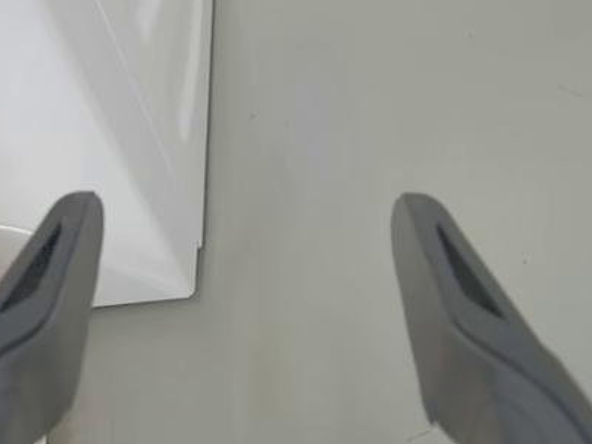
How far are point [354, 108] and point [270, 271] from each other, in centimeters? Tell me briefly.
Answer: Estimated: 16.6 cm.
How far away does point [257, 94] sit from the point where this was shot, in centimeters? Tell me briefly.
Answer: 63.2 cm, roughly.
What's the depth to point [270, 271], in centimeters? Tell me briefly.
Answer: 53.1 cm.
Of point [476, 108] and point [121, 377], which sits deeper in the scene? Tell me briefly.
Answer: Point [476, 108] is further away.
